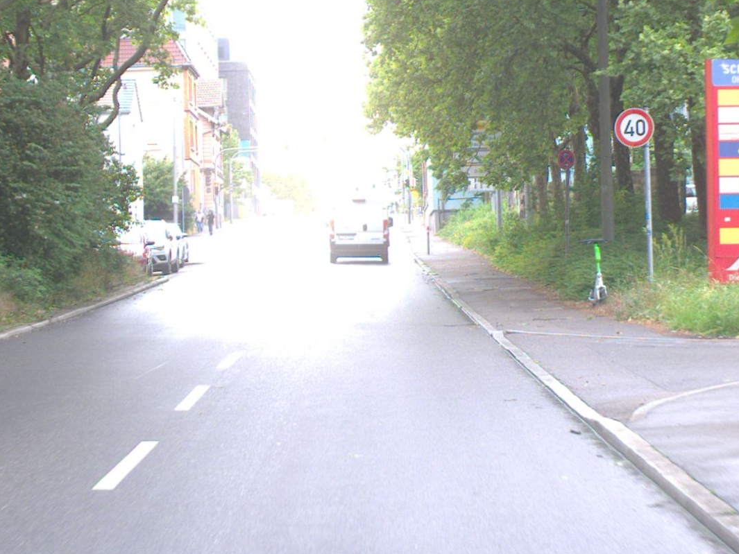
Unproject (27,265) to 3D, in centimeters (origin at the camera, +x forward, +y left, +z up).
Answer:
(3665, 527, 19)

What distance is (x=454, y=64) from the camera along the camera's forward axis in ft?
191

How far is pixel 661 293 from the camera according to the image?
115 ft

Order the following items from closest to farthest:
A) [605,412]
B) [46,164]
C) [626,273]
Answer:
[605,412] < [46,164] < [626,273]

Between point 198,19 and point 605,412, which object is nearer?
point 605,412

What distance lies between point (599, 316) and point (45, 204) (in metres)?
9.28

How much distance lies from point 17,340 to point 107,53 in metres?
19.7

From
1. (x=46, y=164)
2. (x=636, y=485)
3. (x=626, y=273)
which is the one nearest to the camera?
(x=636, y=485)

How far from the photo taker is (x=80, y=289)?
134 ft

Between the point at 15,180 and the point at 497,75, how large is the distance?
47.7ft

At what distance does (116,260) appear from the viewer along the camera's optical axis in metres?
44.6

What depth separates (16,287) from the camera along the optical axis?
1411 inches

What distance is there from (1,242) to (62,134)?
82.3 inches

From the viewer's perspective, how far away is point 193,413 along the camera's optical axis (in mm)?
19356

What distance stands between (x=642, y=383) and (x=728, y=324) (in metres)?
7.89

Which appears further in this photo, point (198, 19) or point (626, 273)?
point (198, 19)

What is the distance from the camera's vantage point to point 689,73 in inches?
1541

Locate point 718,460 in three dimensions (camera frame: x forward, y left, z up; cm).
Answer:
(1465, -215, -113)

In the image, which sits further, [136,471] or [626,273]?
[626,273]

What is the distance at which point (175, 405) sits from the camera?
66.1 ft

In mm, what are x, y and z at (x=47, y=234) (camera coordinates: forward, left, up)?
(39009, 5280, 692)

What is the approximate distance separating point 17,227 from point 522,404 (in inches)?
767

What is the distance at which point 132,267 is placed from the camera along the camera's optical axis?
5006 cm
